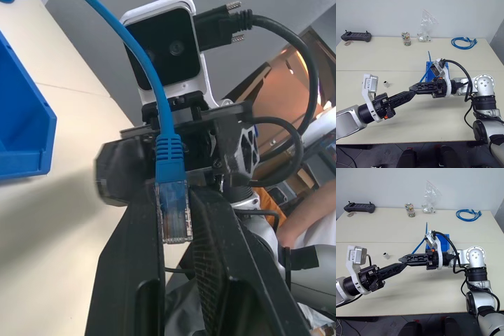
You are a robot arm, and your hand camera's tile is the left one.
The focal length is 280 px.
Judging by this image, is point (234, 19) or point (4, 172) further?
point (4, 172)

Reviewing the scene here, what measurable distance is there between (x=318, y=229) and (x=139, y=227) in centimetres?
97.1

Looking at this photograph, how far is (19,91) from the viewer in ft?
0.983

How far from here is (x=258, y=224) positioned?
292 mm

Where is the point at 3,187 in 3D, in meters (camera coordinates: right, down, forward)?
(-0.170, 0.021, 0.275)

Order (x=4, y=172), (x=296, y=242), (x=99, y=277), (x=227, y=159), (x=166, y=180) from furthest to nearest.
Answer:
1. (x=296, y=242)
2. (x=4, y=172)
3. (x=227, y=159)
4. (x=166, y=180)
5. (x=99, y=277)

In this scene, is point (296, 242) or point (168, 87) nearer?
point (168, 87)

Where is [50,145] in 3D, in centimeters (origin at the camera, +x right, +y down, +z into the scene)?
(-12.9, -2.4, 29.8)

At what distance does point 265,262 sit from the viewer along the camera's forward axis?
64mm

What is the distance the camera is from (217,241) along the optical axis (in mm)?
67

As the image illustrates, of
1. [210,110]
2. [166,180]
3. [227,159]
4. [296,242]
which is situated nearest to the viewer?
[166,180]

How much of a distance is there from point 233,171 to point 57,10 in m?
0.797

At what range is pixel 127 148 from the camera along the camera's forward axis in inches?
5.86

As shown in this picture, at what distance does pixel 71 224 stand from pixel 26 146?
10.4 centimetres

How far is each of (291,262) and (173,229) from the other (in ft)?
0.884

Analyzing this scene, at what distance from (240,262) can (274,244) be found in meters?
0.257

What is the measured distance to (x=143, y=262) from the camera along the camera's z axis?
0.063 m

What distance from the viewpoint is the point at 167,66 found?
173 mm

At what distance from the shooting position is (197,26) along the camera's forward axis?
0.161 metres

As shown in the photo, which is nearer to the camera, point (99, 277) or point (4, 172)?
point (99, 277)

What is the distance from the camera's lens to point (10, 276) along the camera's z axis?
0.742ft

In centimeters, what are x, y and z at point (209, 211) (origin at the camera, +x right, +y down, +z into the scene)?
(1.1, 1.2, 7.6)

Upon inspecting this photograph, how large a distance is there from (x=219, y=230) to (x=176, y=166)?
0.036 meters
